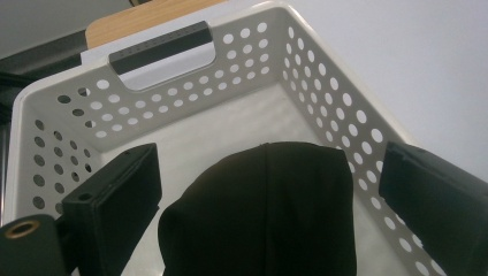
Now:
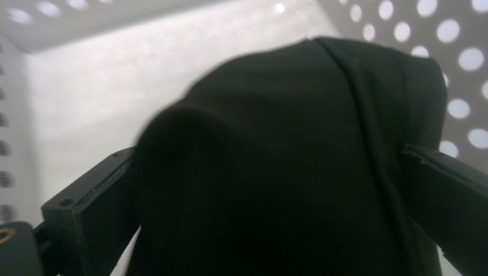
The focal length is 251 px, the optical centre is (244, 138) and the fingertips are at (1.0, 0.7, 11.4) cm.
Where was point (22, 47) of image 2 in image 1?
[100, 150]
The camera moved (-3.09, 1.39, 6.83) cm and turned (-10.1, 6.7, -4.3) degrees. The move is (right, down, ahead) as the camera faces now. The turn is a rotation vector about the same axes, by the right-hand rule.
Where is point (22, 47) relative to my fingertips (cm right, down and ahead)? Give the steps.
In image 1: (100, 150)
Lens distortion: small
Corrected for the turn = (100, 150) rotated by (10.1, -6.7, 4.3) degrees = (57, 92)
Shift in y = 92 - 47 = 45 px
Pixels from centre = 92 - 138 = -46 px
Depth = (focal length * move down - pixels from centre * move ahead) / shift = (251 * 1.39 - (-46) * 6.83) / 45 = (348.89 - (-314.18)) / 45 = 663.07 / 45 = 14.7 cm
Right of the camera = (x - centre x) * depth / focal length = (22 - 244) * 14.7 / 251 = -13.0 cm
Down from the camera = (y - centre y) * depth / focal length = (47 - 138) * 14.7 / 251 = -5.3 cm
Offset = (right, down, depth) - fingertips = (-13.0, -5.3, 14.7) - (1.0, 0.7, 11.4) = (-14.0, -6.0, 3.3) cm
Between the fingers? no
